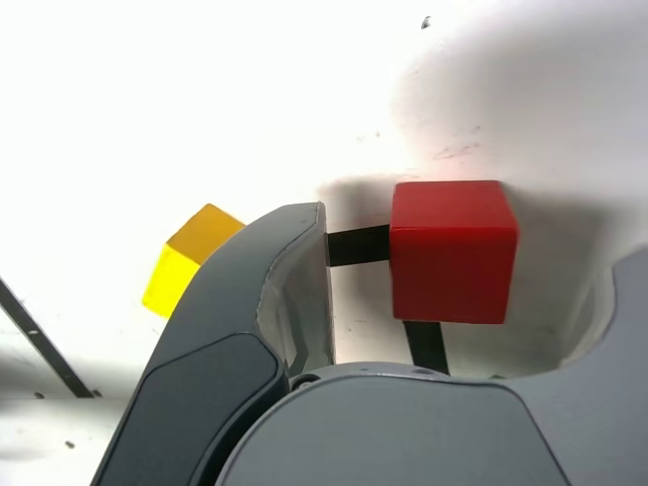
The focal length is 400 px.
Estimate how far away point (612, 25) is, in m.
0.123
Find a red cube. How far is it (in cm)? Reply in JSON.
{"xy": [452, 251], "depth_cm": 12.6}
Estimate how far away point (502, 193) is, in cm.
14.2
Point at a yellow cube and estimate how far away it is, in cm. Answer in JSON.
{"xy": [186, 262], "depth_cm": 15.9}
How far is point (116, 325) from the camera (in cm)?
25.3
